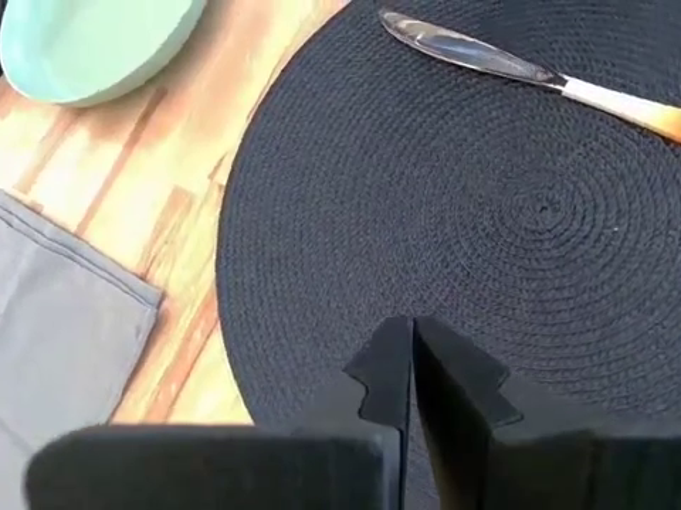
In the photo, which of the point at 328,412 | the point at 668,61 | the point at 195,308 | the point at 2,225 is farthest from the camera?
the point at 2,225

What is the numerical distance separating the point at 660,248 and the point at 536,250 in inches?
2.24

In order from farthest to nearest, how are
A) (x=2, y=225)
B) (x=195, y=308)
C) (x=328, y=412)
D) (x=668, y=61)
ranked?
(x=2, y=225), (x=195, y=308), (x=668, y=61), (x=328, y=412)

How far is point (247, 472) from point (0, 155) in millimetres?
480

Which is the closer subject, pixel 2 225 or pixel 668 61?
pixel 668 61

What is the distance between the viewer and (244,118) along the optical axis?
0.325 m

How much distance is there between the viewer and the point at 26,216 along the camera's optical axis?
37.3 cm

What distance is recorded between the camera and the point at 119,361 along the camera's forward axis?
30.4 cm

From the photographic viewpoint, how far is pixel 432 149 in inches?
10.50

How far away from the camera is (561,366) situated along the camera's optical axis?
0.212 meters

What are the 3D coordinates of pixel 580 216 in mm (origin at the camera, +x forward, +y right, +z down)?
(227, 124, -20)

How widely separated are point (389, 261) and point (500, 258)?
0.060m

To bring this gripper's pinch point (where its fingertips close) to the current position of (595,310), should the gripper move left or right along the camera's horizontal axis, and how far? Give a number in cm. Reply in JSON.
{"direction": "right", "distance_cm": 10.5}

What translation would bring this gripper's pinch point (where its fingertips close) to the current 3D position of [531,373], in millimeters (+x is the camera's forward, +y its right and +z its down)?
(108, 75, 38)

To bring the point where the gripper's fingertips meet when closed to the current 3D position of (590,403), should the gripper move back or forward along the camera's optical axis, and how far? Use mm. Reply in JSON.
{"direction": "forward", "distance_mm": 96}

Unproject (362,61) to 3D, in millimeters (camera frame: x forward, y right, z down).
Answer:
(301, 15, -127)

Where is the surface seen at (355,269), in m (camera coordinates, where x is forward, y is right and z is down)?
(0.264, 0.009, 0.009)

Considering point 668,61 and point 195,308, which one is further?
point 195,308

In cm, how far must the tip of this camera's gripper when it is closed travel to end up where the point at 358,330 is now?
14.8

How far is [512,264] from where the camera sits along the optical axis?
0.764ft

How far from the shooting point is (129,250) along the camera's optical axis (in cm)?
33.1

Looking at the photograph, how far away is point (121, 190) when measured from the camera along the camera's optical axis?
1.146ft

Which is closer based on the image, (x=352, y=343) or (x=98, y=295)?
(x=352, y=343)

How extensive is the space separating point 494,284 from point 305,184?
0.131 metres

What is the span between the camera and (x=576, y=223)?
0.743ft

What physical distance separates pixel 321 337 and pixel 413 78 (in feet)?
0.552

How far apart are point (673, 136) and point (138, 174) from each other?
340mm
